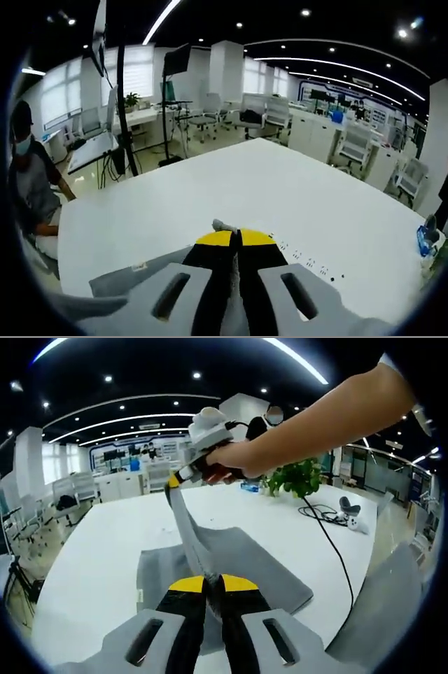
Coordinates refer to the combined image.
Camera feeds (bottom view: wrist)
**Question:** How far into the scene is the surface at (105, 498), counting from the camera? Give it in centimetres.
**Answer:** The estimated depth of the surface at (105, 498) from the camera is 220.0 cm.

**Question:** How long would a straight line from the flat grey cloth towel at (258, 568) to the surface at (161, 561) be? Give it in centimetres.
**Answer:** The distance of the flat grey cloth towel at (258, 568) from the surface at (161, 561) is about 27.0 cm.

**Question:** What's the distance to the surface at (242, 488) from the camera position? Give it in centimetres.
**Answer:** The range from the camera to the surface at (242, 488) is 115.4 cm.

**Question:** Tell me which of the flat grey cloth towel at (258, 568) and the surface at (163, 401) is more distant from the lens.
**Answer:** In terms of distance to the camera, between the flat grey cloth towel at (258, 568) and the surface at (163, 401) the larger belongs to the surface at (163, 401).

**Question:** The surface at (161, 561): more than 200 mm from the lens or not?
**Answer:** Yes

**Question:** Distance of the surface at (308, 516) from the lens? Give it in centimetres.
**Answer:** The surface at (308, 516) appears at a camera distance of 66.0 cm.

